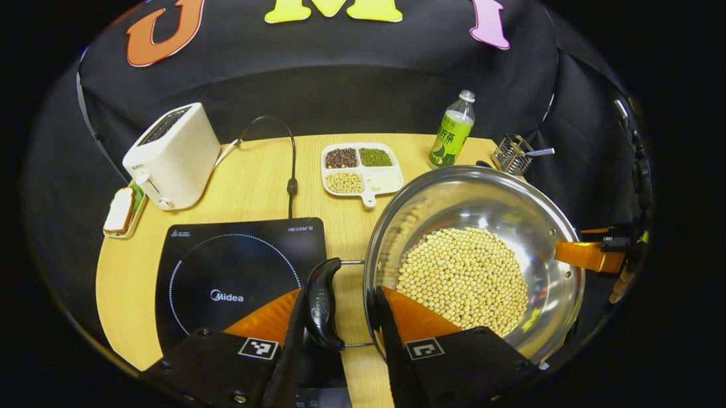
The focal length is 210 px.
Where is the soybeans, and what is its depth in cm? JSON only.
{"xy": [465, 277], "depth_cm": 19.4}
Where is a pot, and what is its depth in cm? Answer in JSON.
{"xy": [521, 224], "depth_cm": 20.9}
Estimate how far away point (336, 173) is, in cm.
38.0
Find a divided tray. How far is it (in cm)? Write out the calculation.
Position in the image: (383, 181)
Opposite edges: (321, 174), (402, 174)
Apparent size = 402 - 321 = 81 px
Physical size: about 14.8 cm
Depth = focal length * physical size / apparent size = 210 * 14.8 / 81 = 38.4 cm
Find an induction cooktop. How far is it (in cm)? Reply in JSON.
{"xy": [231, 270], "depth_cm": 21.7}
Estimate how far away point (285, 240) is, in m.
0.247
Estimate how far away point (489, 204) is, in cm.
22.5
